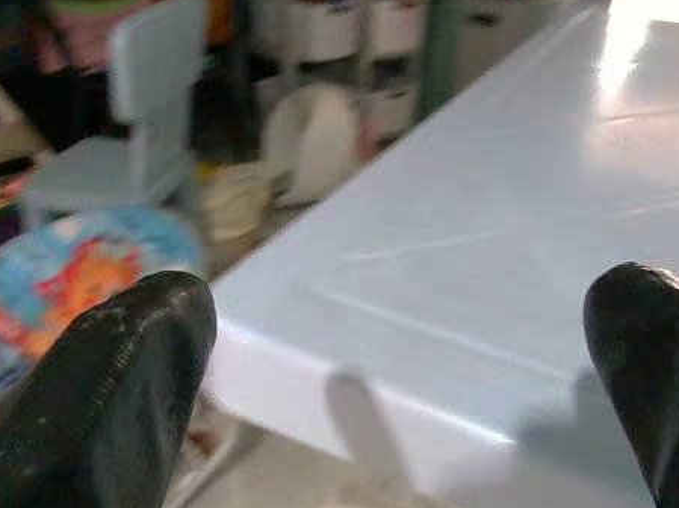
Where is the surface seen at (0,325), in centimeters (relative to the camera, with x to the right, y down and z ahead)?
(-51.6, 11.0, 95.3)

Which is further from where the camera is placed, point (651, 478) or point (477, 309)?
point (477, 309)

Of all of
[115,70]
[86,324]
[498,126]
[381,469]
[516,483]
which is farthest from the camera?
[115,70]

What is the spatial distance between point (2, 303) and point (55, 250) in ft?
0.365

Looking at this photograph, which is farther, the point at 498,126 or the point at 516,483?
the point at 498,126

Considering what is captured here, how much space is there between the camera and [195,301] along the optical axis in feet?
0.315

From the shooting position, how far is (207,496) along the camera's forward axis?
3.162ft

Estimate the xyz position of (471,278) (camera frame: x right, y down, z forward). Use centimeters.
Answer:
(5.4, 1.0, 25.0)

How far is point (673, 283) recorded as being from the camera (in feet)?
0.276

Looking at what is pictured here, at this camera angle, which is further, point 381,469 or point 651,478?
point 381,469

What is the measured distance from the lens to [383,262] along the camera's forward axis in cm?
26.0

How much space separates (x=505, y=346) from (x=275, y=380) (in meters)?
0.082

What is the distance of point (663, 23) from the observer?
0.723 m

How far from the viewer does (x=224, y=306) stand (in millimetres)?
233

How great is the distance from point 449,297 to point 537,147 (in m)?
0.182

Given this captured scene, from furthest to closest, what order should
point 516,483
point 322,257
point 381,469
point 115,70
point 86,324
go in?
point 115,70 → point 322,257 → point 381,469 → point 516,483 → point 86,324

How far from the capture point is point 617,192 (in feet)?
1.058

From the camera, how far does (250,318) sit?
0.227 m

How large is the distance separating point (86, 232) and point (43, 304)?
0.433 feet

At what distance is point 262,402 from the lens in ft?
0.746

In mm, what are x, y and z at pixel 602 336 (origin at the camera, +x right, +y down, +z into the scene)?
(41, 13, 93)

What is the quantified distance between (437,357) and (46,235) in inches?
37.57

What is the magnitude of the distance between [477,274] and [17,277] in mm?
917
